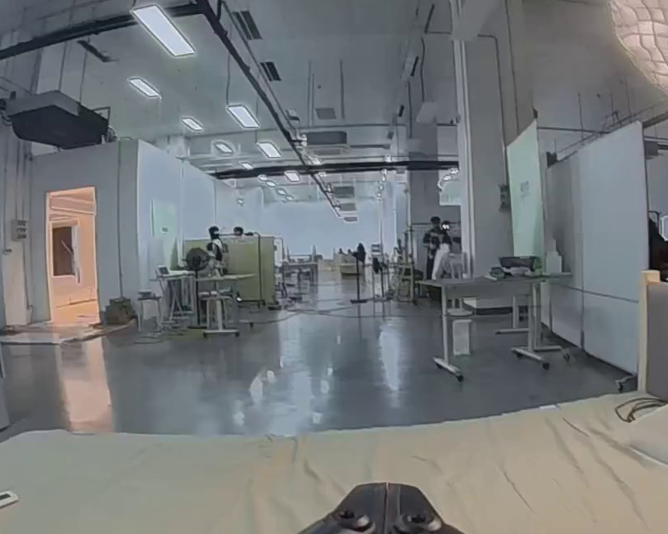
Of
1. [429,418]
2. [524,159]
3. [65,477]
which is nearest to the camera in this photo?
[65,477]

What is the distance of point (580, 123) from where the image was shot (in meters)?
6.219

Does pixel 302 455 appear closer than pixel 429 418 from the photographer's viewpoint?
Yes

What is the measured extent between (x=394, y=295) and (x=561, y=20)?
5.300m

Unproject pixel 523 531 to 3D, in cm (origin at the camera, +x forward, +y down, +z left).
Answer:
(63.5, 43.6, -29.9)

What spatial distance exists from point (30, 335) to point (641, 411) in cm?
699.7

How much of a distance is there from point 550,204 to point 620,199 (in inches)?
56.47

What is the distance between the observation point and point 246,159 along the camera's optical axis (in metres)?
7.732

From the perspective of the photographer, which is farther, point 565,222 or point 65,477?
point 565,222

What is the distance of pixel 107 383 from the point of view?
3.770 meters

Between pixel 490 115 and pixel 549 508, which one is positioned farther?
pixel 490 115

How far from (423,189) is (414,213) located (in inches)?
16.60

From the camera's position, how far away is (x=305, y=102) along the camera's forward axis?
8.079m

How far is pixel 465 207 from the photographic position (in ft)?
20.286

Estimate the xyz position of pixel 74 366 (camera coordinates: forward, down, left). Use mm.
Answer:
(4350, 993, 2730)

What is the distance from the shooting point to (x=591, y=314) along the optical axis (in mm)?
3392

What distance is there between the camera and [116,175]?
270.55 inches

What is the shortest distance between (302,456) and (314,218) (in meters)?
6.620

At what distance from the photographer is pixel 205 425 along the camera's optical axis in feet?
8.948

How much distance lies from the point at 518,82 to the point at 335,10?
3137 millimetres

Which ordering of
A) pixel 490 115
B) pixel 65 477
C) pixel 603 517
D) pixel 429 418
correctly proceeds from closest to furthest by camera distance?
1. pixel 603 517
2. pixel 65 477
3. pixel 429 418
4. pixel 490 115

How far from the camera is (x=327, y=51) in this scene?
7.654 metres

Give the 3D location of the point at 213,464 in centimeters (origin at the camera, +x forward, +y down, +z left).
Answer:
(101.2, 45.8, 29.5)
